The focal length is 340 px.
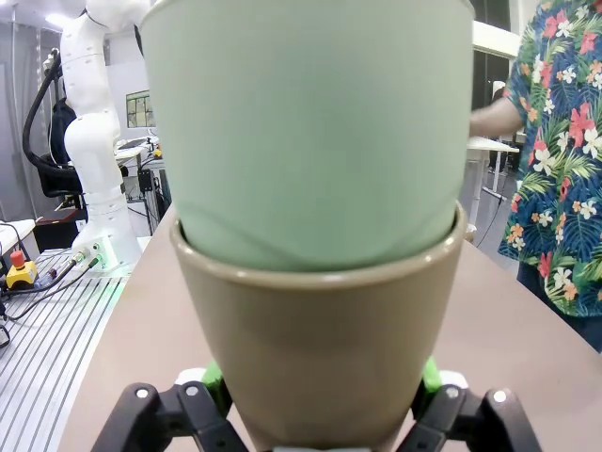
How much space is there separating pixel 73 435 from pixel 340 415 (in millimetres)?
302

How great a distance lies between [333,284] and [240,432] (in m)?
0.261

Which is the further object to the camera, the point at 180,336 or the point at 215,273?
the point at 180,336

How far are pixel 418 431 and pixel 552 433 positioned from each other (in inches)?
10.75

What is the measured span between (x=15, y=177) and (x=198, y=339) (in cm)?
441.2

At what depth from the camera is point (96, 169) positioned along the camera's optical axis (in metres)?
0.688

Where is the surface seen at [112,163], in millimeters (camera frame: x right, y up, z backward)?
(-463, 179, -726)

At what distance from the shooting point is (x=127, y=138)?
3.137 metres

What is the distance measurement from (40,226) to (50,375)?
1916 mm

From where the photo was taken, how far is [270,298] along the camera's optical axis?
0.063 meters

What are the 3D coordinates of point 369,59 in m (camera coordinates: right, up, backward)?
(0.011, 0.028, -0.047)

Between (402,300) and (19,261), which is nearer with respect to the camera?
(402,300)

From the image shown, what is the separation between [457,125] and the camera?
6.0 centimetres

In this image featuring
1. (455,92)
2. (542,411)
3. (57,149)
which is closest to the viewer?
(455,92)

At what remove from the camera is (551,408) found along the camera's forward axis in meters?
0.237

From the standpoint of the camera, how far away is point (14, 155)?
2.991 metres

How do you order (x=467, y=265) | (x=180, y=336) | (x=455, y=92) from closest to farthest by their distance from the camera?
(x=455, y=92) → (x=180, y=336) → (x=467, y=265)

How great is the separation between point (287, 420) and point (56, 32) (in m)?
5.572

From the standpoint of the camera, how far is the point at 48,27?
3.011 meters

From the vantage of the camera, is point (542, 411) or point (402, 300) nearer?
point (402, 300)

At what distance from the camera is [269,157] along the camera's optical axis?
55 mm

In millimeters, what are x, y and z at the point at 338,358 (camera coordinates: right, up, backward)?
(8, -26, -70)

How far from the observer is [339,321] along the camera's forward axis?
2.51 inches
